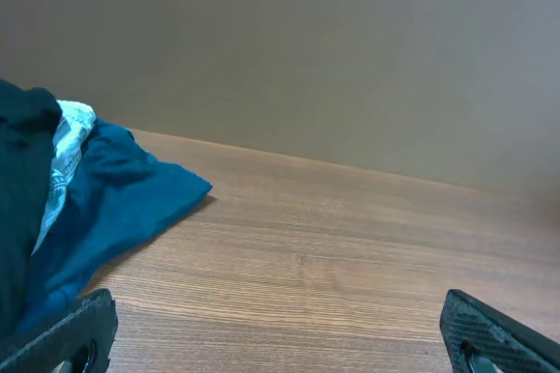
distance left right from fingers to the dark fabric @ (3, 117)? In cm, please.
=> Left 29.3 centimetres
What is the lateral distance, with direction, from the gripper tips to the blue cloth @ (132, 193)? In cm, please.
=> Left 17.7 centimetres
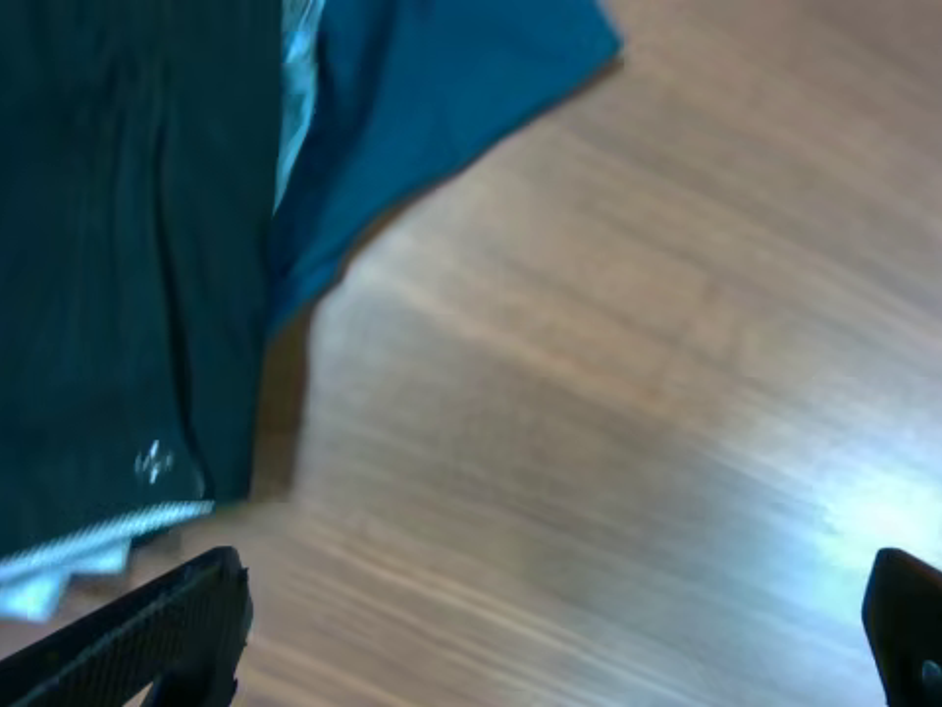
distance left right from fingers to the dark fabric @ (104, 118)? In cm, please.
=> Left 19.4 centimetres
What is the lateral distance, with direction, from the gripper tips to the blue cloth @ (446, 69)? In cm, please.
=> Left 6.6 centimetres
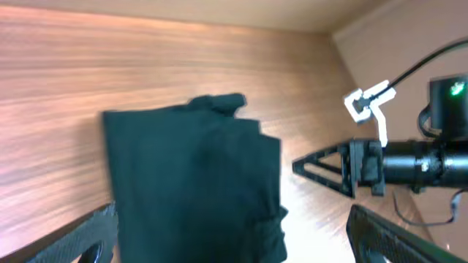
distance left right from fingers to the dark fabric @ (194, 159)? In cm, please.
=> Left 6.1 centimetres
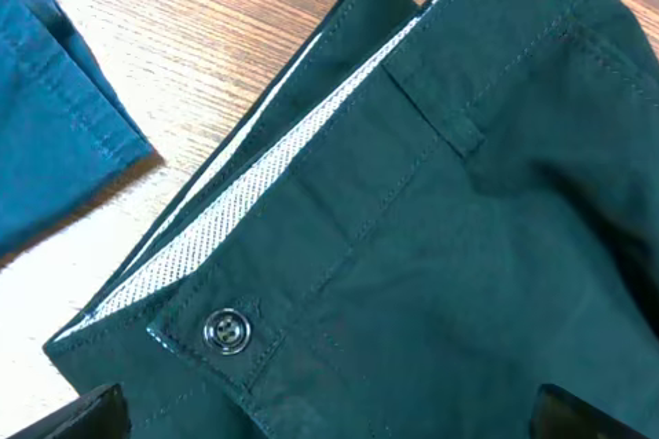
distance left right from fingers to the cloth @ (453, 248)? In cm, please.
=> Right 4.8 centimetres
